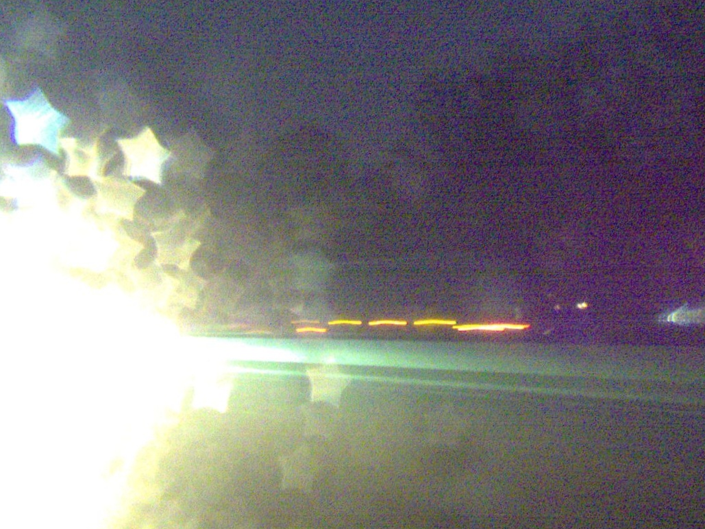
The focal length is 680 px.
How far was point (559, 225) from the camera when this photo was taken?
47.8 meters

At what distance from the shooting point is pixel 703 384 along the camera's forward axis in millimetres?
10954

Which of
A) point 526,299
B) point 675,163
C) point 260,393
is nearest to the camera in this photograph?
point 260,393

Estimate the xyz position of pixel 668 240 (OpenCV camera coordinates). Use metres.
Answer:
(19.71, -1.40, 42.86)

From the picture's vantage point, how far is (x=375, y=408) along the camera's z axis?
1114 centimetres

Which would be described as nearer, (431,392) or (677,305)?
(431,392)

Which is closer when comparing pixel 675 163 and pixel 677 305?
pixel 677 305

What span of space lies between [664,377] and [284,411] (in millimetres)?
6365

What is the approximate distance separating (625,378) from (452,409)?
332cm

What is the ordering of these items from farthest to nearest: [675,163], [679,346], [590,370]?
[675,163], [590,370], [679,346]

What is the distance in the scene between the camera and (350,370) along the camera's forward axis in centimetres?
1612

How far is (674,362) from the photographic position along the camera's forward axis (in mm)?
11399

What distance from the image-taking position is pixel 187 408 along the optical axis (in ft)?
37.8

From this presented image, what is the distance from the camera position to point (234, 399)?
508 inches

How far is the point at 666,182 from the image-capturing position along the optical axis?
2108 inches

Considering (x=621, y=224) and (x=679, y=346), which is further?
(x=621, y=224)

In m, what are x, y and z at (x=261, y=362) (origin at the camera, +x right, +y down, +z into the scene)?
(-2.48, 2.60, 18.44)

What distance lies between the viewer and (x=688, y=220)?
4271cm

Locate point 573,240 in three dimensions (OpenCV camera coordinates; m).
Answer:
(15.35, -1.60, 47.69)

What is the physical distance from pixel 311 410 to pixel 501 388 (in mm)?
4217

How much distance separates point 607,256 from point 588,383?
109 ft

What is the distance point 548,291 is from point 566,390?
17.0m

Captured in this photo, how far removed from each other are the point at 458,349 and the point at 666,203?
3887 cm
